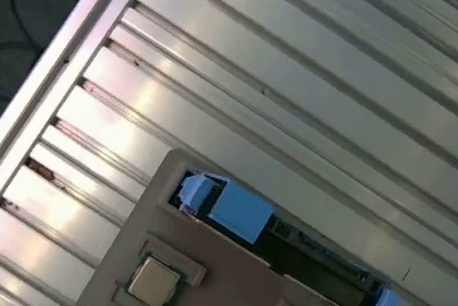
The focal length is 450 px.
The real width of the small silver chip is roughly 0.034 m.
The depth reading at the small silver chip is 0.353 m.
